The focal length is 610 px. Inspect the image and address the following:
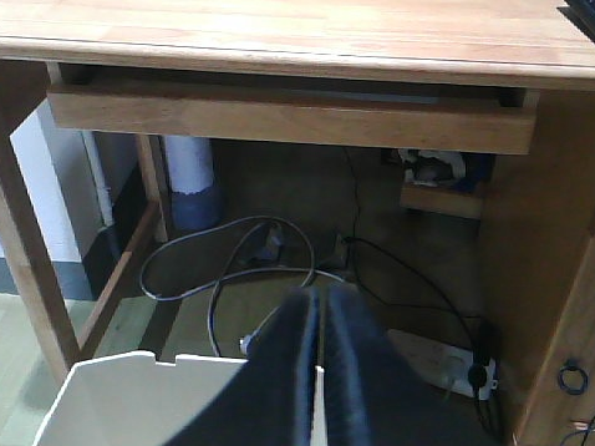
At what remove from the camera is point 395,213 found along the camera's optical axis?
162.0 centimetres

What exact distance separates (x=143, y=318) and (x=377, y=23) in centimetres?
90.8

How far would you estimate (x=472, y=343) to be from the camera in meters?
1.297

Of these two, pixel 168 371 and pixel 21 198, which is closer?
pixel 168 371

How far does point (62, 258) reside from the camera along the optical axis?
132.0cm

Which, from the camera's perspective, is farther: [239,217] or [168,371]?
[239,217]

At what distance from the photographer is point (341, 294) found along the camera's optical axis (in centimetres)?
11.2

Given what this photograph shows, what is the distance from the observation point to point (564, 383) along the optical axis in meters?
0.910

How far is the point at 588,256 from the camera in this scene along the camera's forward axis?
0.771 meters

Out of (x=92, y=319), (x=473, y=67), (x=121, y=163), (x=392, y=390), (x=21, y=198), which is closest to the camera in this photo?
(x=392, y=390)

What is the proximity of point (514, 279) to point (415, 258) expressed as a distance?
0.400 m

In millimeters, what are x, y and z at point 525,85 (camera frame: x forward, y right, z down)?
(605, 230, -138)

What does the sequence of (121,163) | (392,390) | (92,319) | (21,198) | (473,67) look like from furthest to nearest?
1. (121,163)
2. (92,319)
3. (21,198)
4. (473,67)
5. (392,390)

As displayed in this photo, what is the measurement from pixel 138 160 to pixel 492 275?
83.6 cm

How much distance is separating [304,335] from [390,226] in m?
1.505

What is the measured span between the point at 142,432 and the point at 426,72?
50.9cm

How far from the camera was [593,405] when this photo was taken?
959 millimetres

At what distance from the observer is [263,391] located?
82 millimetres

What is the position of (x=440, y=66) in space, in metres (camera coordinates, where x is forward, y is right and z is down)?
(0.602, 0.143, -0.156)

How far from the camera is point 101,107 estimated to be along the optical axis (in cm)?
68.9

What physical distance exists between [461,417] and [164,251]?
148.1 cm

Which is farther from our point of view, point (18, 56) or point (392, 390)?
point (18, 56)

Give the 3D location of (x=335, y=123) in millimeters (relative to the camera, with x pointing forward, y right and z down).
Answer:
(669, 42, -109)
